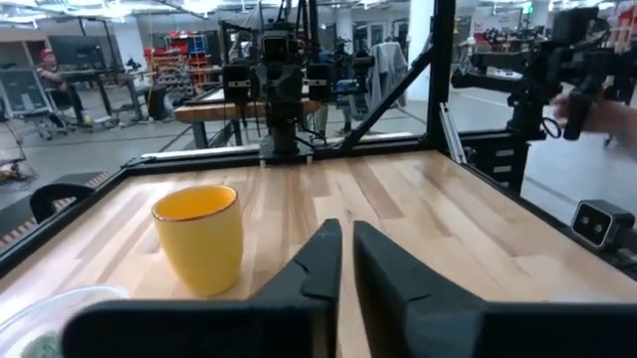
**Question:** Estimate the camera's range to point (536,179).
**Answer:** The camera is 2.440 m from point (536,179).

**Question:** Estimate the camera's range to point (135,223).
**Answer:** The camera is 0.520 m from point (135,223).

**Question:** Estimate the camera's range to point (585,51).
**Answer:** The camera is 0.629 m from point (585,51).

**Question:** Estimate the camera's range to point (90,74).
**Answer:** The camera is 4.116 m from point (90,74).

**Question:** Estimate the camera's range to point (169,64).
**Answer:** The camera is 4.156 m from point (169,64).

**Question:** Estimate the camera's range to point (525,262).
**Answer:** The camera is 0.370 m from point (525,262).

